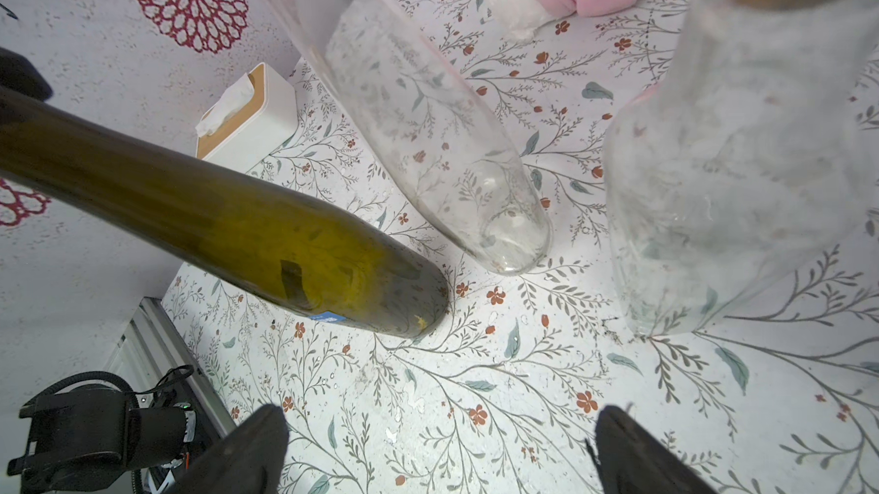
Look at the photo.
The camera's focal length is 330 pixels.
**Question:** Does the dark olive bottle at (272, 239) appear on the left or right relative to the tool tip? Tell me briefly.
**Answer:** That's left.

**Question:** Which way, and how far, should the hand shift sideways to be centered on the blue label at (334, 317)? Tell me briefly.
**Answer:** Should be 7.1 centimeters left.

**Question:** Please estimate how far the dark olive bottle at (272, 239) lies ahead of the gripper tips along its pointing axis. Tell me briefly.
**Answer:** Around 9.4 centimeters to go.

**Question:** how far do I still have to push forward to be even with the blue label at (334, 317)
Tell me briefly.
**Answer:** 11.0 centimeters or so.

**Question:** Determine the vertical component, in the gripper camera image, of the dark olive bottle at (272, 239)'s offset from the gripper's pointing line. Tell me briefly.
**Answer:** Around 0.9 centimeters up, I think.

